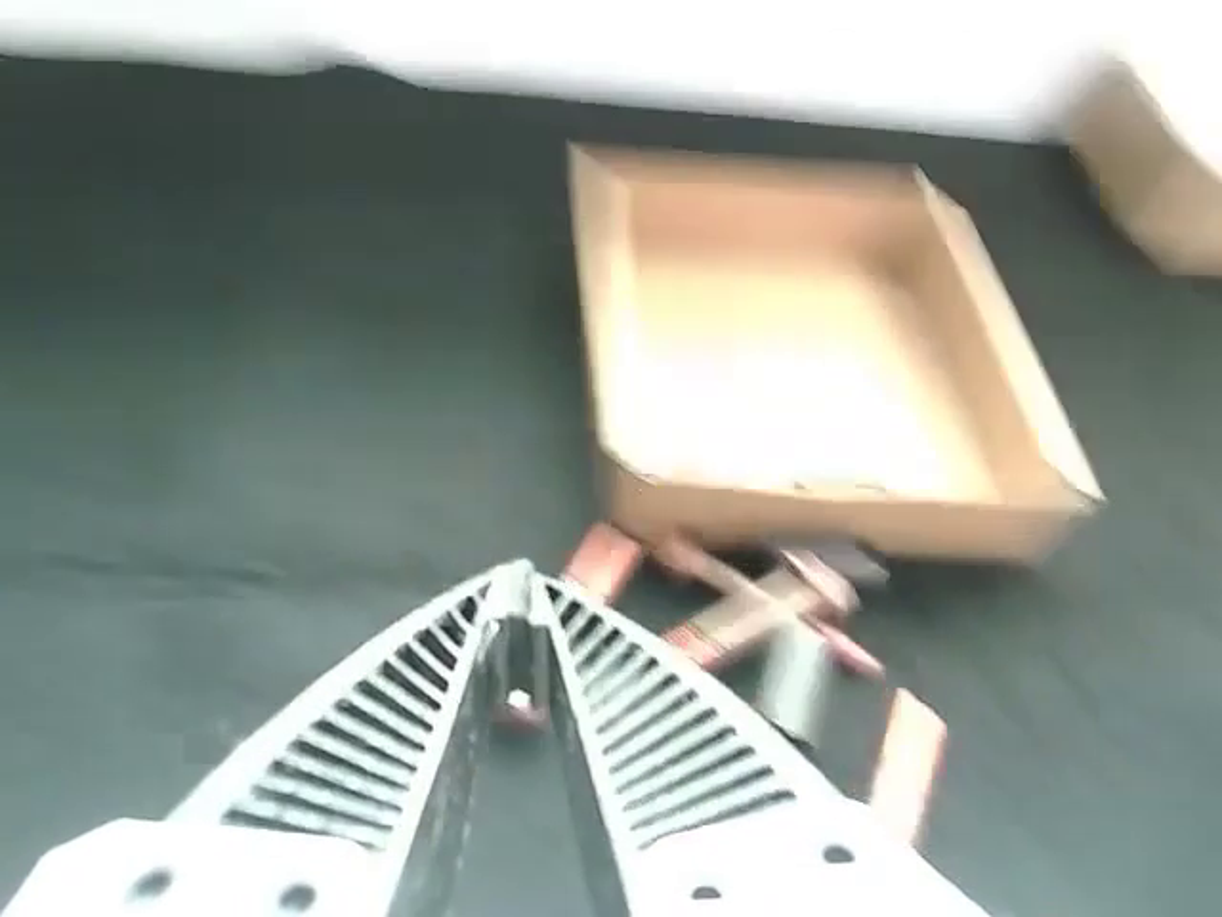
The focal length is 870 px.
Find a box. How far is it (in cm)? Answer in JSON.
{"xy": [1148, 148], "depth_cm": 44.2}
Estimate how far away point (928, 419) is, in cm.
33.0
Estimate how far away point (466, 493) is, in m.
0.29
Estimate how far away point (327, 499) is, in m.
0.28
